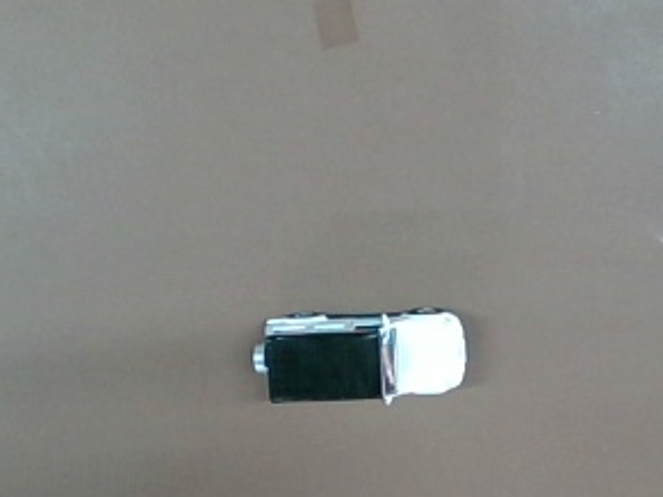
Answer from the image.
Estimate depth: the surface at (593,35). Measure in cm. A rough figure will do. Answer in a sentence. From where the picture was taken, the surface at (593,35) is about 55 centimeters away.
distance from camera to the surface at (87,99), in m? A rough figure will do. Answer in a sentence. From the lens, the surface at (87,99) is about 0.59 meters away.
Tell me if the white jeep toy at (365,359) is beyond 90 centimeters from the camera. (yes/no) No
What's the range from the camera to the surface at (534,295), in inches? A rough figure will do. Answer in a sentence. From the lens, the surface at (534,295) is about 22 inches away.
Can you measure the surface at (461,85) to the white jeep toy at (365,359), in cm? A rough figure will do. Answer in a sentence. The straight-line distance between the surface at (461,85) and the white jeep toy at (365,359) is 18 centimeters.
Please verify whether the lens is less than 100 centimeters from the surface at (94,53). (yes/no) Yes
